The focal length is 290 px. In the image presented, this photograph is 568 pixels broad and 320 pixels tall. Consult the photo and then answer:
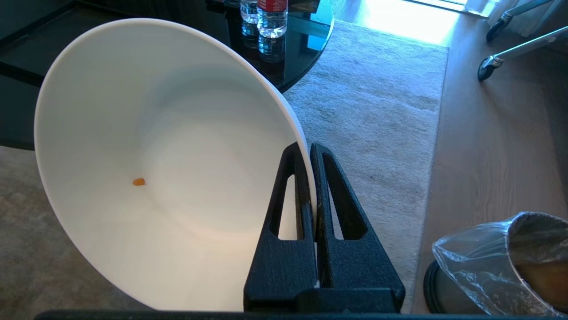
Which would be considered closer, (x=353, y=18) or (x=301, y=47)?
(x=301, y=47)

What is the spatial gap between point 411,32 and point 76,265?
1.715m

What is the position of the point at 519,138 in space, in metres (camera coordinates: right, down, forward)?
(0.917, -0.083, 1.105)

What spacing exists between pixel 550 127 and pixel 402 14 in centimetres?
92.7

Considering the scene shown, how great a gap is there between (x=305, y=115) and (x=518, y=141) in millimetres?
829

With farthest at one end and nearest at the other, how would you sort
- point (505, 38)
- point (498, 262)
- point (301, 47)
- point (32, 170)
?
point (505, 38) → point (32, 170) → point (301, 47) → point (498, 262)

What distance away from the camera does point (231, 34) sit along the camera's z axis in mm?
662

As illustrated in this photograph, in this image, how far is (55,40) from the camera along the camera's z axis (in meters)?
0.592

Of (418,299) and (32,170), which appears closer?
(418,299)

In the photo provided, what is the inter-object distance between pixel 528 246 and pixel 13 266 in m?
1.228

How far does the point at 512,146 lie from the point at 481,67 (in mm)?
414

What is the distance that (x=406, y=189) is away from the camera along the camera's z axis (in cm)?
93.4

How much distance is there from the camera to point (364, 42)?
142.0cm

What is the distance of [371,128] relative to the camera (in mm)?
1086

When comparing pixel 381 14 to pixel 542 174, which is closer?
pixel 542 174

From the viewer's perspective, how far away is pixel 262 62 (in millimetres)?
601

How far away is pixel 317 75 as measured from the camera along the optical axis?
4.133 feet

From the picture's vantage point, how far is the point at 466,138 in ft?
3.564

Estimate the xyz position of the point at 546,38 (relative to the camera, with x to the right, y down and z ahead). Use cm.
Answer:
(97.9, -45.3, 106.4)

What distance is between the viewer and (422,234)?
84.7cm

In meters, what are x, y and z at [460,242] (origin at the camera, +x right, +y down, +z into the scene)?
(0.365, 0.171, 0.588)

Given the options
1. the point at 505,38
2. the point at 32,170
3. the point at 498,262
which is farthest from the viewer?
the point at 505,38

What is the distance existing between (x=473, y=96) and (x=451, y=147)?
354 mm
